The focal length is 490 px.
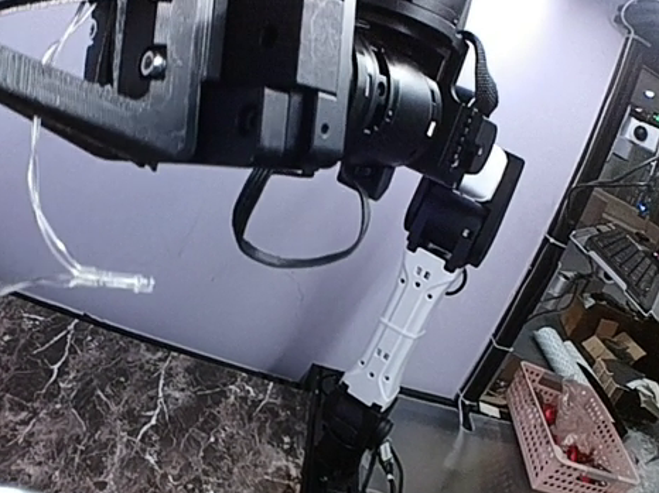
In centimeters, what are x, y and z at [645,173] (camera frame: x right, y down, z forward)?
(38.4, -9.5, 50.1)

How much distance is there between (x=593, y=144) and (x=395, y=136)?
61.0 cm

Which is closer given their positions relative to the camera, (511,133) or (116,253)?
(511,133)

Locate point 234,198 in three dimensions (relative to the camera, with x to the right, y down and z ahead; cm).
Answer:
(-14.3, -7.3, 72.2)

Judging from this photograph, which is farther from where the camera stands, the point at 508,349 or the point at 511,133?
the point at 508,349

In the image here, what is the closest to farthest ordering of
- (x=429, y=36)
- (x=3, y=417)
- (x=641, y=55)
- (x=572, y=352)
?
(x=429, y=36)
(x=3, y=417)
(x=641, y=55)
(x=572, y=352)

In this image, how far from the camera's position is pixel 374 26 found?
0.19m

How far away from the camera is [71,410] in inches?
21.80

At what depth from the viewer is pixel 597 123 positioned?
2.152 ft

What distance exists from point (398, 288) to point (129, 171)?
45.5 centimetres

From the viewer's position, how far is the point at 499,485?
690mm

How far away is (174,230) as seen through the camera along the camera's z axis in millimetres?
743

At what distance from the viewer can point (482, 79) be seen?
229mm

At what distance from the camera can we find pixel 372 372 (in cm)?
54.3

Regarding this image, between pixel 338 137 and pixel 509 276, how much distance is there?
0.71 meters

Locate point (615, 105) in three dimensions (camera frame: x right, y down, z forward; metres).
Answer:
(0.439, -0.220, 0.635)

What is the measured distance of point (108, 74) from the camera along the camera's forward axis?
4.82 inches

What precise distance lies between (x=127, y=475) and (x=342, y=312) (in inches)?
16.70

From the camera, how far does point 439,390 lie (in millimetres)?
856

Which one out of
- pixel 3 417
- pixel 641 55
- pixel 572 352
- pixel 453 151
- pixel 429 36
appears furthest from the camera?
pixel 572 352

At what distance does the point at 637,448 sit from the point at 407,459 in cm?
248.6

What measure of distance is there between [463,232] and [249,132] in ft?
1.32

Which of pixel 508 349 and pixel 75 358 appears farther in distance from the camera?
pixel 508 349
